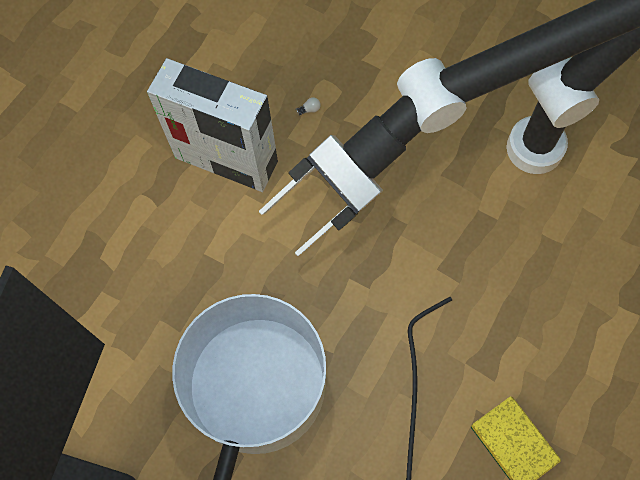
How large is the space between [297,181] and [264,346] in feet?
0.807

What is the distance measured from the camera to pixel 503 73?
101.4cm

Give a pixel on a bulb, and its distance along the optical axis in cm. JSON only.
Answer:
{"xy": [308, 106], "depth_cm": 127.7}

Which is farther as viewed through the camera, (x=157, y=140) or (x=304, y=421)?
(x=157, y=140)

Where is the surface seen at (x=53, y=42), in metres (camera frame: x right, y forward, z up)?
(-0.453, 1.354, 0.335)

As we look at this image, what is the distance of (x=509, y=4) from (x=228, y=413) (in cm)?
82.4

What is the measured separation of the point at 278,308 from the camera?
1098 millimetres

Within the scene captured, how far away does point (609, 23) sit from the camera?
3.160 feet

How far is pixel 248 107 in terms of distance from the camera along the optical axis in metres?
1.069

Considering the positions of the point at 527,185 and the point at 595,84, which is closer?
the point at 595,84

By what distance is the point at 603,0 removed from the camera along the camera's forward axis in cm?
96.9

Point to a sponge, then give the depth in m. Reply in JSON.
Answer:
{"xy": [515, 442], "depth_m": 1.081}

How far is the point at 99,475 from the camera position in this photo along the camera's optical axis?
109.2 cm

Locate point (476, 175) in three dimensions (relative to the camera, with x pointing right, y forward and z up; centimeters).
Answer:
(24.5, 124.9, 10.1)

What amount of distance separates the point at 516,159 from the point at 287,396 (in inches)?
19.82

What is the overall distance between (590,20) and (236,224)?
58.0 centimetres

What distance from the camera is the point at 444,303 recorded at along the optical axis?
117.1 centimetres

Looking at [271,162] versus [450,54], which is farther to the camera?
[450,54]

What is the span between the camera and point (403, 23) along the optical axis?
1352mm
